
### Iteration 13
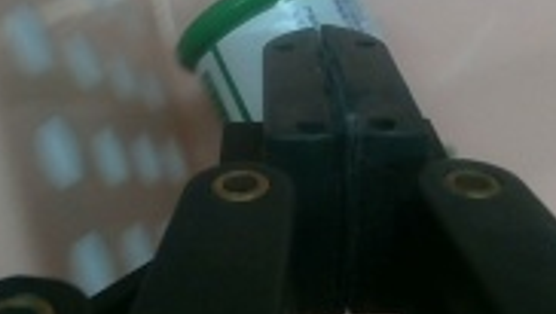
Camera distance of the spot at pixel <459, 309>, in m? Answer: Approximately 0.070 metres.

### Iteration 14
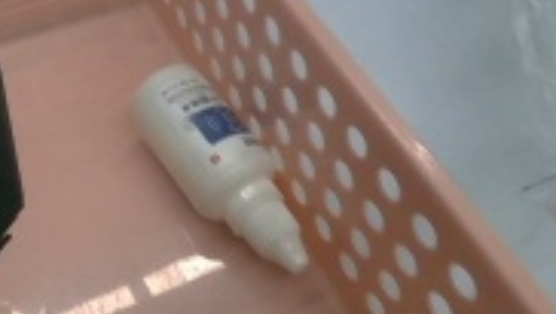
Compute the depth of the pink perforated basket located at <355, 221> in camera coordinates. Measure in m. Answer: Approximately 0.191 metres.
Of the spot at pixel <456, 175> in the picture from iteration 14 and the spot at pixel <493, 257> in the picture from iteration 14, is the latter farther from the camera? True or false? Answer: False.
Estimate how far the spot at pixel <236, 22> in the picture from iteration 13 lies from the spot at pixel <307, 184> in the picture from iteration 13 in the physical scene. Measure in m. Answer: Approximately 0.043 metres.
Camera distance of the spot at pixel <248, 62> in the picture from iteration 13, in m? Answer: Approximately 0.119 metres.
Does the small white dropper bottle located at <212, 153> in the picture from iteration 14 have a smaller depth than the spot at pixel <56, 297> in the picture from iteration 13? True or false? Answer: False.
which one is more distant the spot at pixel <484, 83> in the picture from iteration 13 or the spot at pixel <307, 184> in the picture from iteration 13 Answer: The spot at pixel <484, 83> in the picture from iteration 13.
